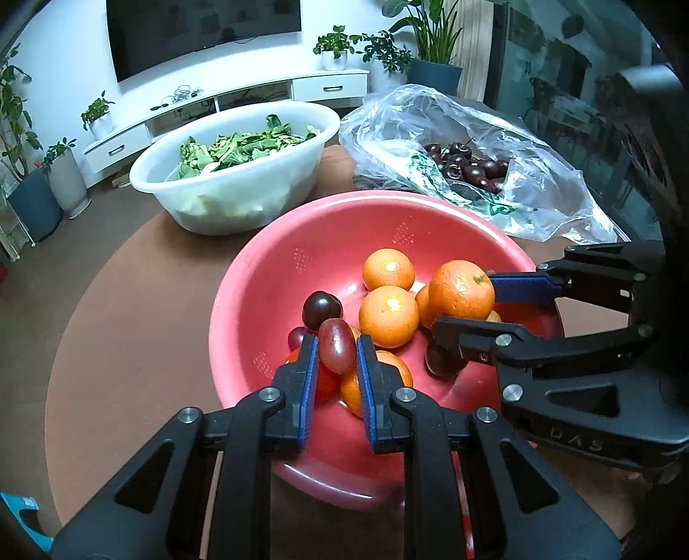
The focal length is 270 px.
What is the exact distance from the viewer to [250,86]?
1288 mm

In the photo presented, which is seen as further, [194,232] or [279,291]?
[194,232]

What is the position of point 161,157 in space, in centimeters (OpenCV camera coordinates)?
(-21.4, -14.6, 25.0)

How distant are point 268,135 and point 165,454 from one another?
34.7 cm

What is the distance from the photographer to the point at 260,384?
0.374ft

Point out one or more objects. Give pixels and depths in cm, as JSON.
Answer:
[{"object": "dark red grape tomato", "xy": [336, 351], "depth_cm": 11.5}, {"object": "brown table", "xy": [129, 302], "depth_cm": 19.8}, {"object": "red bowl", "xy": [274, 266], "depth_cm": 16.1}]

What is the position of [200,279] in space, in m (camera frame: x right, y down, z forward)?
(-0.121, 0.002, 0.215)

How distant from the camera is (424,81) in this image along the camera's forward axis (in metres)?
1.472

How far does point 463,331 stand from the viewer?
0.114 m

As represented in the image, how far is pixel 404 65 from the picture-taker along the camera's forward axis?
4.522ft

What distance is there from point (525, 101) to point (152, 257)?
284.0cm

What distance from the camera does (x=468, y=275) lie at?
0.130 meters

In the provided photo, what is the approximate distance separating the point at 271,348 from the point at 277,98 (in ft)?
6.218

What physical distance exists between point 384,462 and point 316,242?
143 millimetres

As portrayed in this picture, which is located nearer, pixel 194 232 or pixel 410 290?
pixel 410 290

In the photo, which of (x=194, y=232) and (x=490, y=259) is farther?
(x=194, y=232)

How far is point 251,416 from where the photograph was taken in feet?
0.215

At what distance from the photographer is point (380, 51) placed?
4.373 feet
